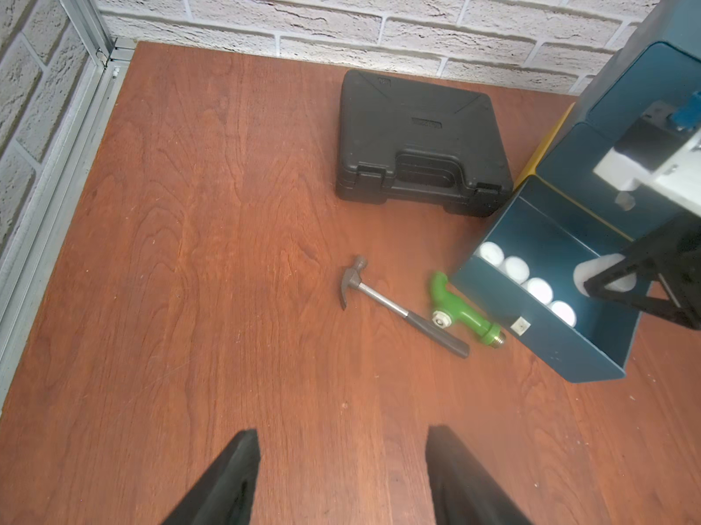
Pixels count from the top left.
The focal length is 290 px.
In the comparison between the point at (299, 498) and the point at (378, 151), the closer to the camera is the point at (299, 498).
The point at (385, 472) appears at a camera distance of 11.2 in.
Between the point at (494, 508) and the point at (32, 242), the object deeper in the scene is the point at (32, 242).
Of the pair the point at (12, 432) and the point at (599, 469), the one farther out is the point at (599, 469).
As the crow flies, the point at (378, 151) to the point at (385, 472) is 13.3 in.
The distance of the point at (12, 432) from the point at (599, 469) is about 22.9 in.
